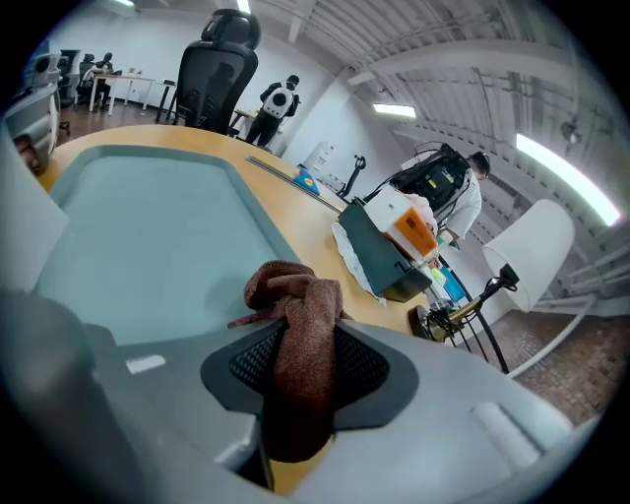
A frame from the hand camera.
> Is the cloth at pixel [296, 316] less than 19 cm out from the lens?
yes
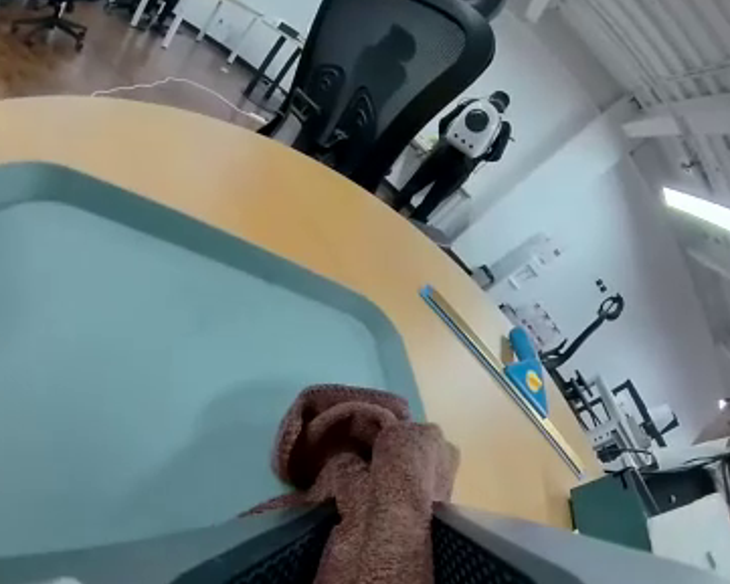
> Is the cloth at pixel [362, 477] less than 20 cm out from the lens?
yes
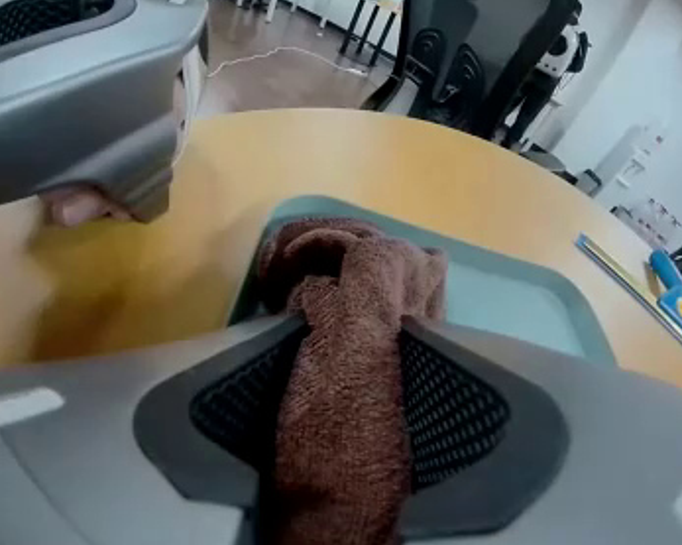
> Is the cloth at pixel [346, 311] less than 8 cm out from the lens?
no
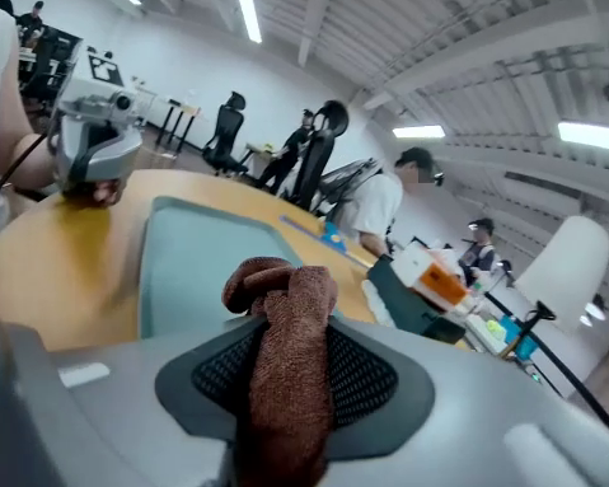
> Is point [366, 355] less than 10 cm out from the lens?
yes
